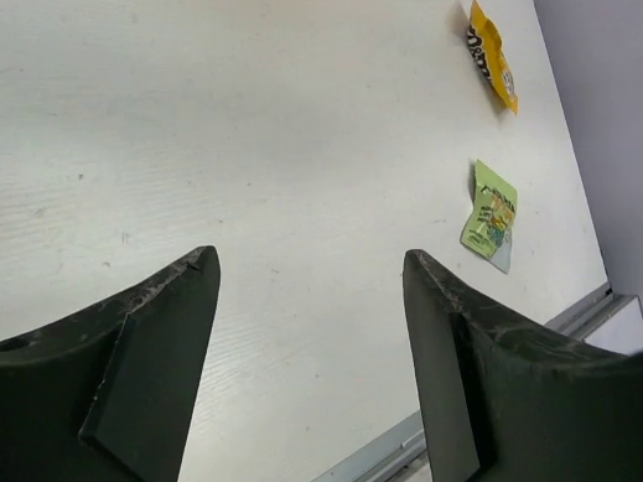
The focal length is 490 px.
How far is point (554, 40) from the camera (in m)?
0.752
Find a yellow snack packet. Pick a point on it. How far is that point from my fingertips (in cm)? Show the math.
Where the fingertips would meet: pixel (308, 259), depth ≈ 14.9 cm
Yellow snack packet: pixel (482, 35), depth ≈ 56.3 cm
Ahead = object depth − fingertip depth = 56.3 − 14.9 = 41.4 cm
Right of the fingertips ≈ 18.7 cm
Down from the fingertips ≈ -21.3 cm
Distance = √(ahead² + right² + down²) = √(41.4² + 18.7² + (-21.3)²) = 50.2 cm
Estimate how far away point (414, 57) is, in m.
0.515
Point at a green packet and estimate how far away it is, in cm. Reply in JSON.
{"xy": [488, 229], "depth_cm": 53.1}
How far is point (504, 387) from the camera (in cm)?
6.5
